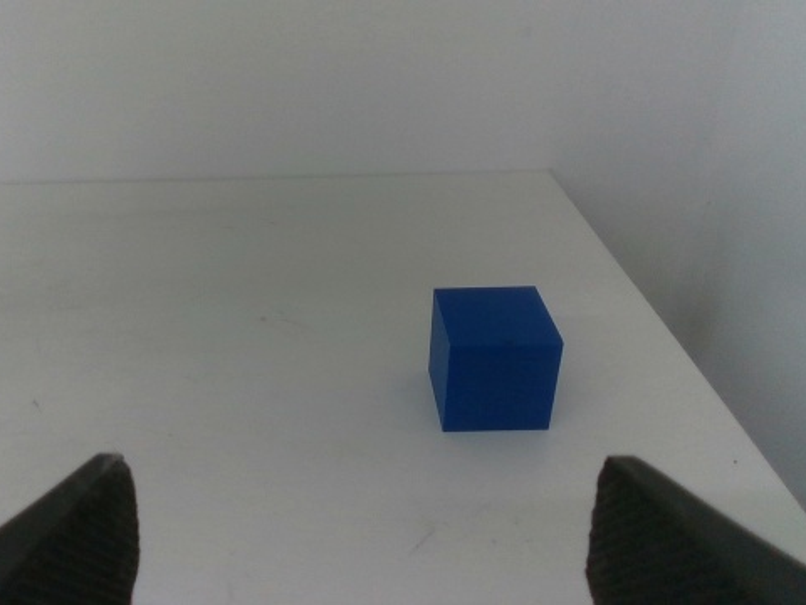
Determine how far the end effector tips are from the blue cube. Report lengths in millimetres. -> 234 mm
